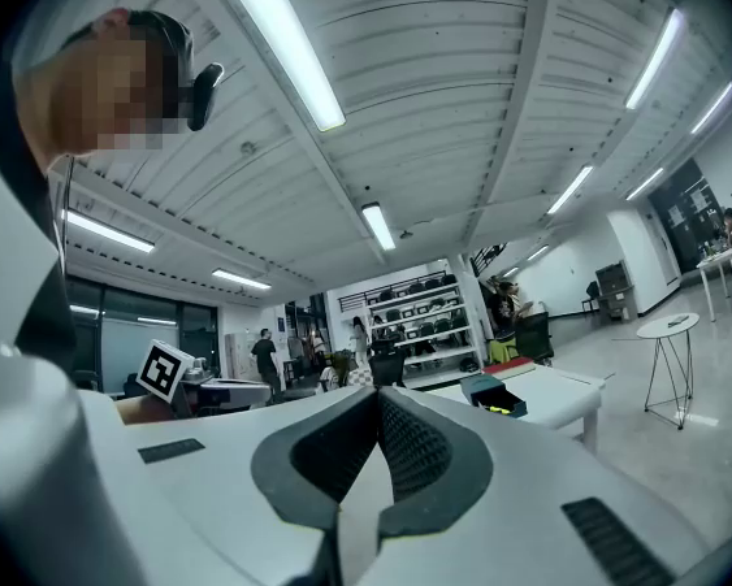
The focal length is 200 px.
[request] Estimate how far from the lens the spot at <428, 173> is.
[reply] Estimated at 216 centimetres.
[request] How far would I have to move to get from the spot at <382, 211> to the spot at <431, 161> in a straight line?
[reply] It comes to 101 centimetres.
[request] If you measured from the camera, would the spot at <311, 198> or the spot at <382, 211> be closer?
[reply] The spot at <311, 198>, it seems.
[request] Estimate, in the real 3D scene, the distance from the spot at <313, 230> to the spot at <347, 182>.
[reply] Just about 105 centimetres.
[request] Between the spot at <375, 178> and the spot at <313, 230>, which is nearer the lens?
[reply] Going with the spot at <375, 178>.
